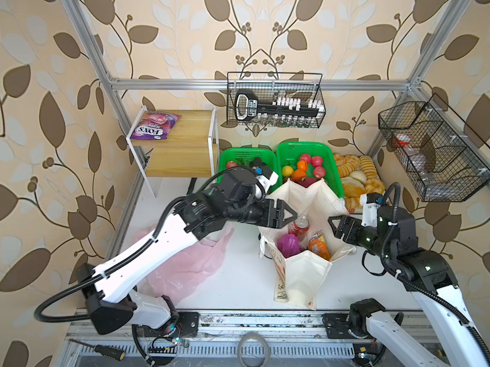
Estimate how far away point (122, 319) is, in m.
0.439
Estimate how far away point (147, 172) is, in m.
0.973
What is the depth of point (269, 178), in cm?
57.5
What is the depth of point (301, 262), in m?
0.653
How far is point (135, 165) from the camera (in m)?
0.903
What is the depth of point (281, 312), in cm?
77.7
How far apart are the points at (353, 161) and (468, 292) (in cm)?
63.7
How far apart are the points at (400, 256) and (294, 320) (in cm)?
43.5
